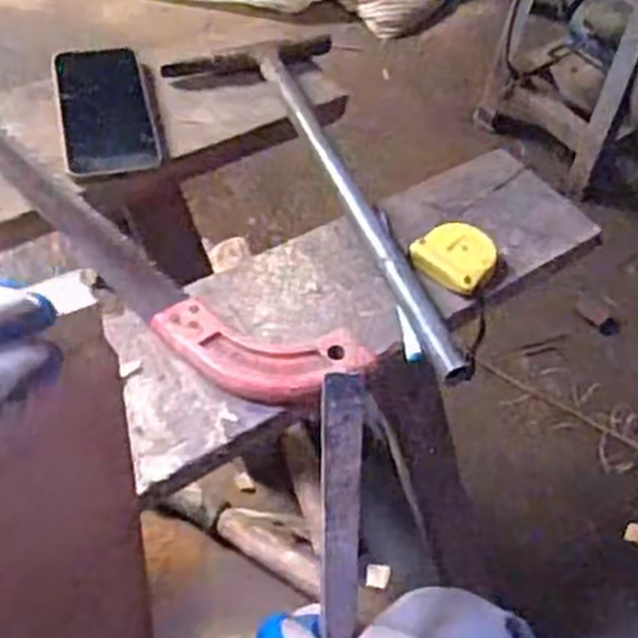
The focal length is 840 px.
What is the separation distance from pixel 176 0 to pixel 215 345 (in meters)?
1.319

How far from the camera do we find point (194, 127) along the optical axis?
764 mm

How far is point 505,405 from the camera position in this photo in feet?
3.765

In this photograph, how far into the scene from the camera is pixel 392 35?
5.357 ft

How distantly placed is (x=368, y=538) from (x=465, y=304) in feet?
1.510

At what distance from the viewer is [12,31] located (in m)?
1.648

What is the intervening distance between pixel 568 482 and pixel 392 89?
2.680 ft

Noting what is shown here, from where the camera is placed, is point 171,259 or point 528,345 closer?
point 171,259

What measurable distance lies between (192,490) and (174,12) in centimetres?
105.8

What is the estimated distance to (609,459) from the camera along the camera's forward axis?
107.7 centimetres

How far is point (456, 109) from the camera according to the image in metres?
1.485

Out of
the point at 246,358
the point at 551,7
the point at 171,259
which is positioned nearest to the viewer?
the point at 246,358

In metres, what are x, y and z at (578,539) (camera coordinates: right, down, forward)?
(0.331, 0.281, 1.072)

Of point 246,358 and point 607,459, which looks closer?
point 246,358

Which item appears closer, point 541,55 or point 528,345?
point 528,345

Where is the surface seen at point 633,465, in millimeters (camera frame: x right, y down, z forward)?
(403, 188, 1062)

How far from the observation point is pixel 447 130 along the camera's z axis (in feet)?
4.878

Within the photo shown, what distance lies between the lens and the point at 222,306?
2.073ft

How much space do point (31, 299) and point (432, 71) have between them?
1.406 m

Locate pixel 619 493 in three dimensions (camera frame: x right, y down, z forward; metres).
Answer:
(0.380, 0.221, 1.052)

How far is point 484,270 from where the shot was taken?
0.636 meters

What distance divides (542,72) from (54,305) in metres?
1.291

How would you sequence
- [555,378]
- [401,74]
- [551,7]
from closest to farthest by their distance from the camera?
[555,378] < [551,7] < [401,74]
